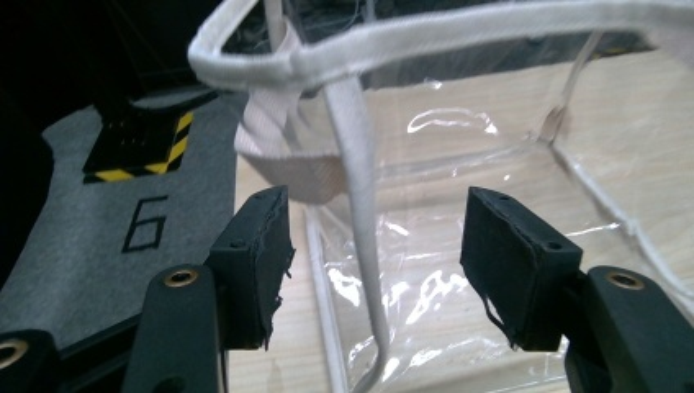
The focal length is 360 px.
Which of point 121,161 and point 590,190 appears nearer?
point 590,190

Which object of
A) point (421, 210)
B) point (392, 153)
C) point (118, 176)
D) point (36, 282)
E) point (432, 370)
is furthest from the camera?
point (118, 176)

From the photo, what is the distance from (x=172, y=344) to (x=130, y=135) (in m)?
1.558

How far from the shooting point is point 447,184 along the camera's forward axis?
322 mm

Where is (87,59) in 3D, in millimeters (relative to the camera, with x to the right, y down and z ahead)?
(-820, -431, 1111)

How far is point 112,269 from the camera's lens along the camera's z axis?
40.61 inches

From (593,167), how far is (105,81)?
1400 millimetres

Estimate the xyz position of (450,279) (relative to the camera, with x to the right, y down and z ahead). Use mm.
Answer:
(77, 62, 264)

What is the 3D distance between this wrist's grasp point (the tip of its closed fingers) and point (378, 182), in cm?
21.6

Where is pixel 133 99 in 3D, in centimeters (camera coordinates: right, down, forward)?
(-90.3, -41.0, 148.8)

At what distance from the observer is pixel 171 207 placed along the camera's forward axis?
117.3cm

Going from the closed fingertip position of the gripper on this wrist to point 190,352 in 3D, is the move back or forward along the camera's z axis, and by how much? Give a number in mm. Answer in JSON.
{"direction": "back", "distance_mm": 63}

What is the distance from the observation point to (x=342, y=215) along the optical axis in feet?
0.999

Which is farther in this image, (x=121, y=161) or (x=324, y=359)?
(x=121, y=161)

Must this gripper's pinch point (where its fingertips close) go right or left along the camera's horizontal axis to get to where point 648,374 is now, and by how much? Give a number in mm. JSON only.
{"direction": "right", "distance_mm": 31}

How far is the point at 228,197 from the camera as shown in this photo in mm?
1184

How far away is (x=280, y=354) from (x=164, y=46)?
1.530 metres

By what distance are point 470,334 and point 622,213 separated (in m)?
0.175

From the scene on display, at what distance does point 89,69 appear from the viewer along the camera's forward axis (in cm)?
113.1

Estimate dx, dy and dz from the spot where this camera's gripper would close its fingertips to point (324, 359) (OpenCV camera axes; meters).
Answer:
(-0.024, 0.100, 0.120)

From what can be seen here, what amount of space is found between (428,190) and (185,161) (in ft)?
3.963

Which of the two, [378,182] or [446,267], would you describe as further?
[378,182]

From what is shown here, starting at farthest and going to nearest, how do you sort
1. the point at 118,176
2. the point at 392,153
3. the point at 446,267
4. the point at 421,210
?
the point at 118,176 > the point at 392,153 > the point at 421,210 > the point at 446,267

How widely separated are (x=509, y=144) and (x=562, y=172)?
54 millimetres

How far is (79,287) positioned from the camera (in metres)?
1.003

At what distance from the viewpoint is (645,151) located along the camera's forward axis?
33.7 cm

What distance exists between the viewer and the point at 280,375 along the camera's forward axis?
0.751 feet
